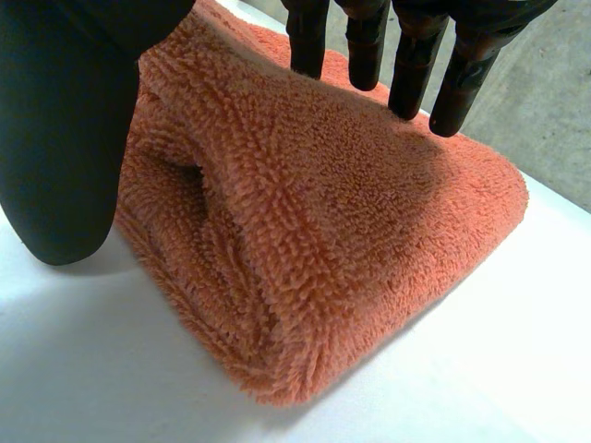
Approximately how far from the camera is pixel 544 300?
0.195 m

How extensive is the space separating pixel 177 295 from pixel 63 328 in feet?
0.089

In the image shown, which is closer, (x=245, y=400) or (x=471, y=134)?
(x=245, y=400)

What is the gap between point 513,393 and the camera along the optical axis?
133 millimetres

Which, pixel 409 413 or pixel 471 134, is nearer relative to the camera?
pixel 409 413

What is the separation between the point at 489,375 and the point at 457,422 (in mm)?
31

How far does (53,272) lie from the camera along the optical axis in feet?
0.315

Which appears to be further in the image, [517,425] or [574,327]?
[574,327]

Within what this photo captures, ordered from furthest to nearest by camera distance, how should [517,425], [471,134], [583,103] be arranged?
[471,134] → [583,103] → [517,425]

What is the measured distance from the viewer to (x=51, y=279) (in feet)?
0.310

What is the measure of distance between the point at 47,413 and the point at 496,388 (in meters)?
0.139

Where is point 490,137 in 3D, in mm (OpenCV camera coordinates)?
(321, -130, 584)

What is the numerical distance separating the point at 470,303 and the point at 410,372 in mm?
62

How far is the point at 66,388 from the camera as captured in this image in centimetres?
7.8

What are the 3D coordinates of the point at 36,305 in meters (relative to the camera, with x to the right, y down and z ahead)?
(-0.062, 0.021, 0.088)

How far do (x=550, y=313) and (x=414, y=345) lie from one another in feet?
0.347

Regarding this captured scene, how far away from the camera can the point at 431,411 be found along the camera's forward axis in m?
0.113

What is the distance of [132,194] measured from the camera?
10.3 cm

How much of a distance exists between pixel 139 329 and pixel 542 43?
2.134ft

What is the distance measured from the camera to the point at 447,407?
117 millimetres

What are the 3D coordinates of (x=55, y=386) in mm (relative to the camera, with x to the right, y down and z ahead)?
(-51, 36, 77)

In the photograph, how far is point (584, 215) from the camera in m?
0.476

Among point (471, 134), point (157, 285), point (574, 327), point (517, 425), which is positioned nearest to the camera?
point (157, 285)
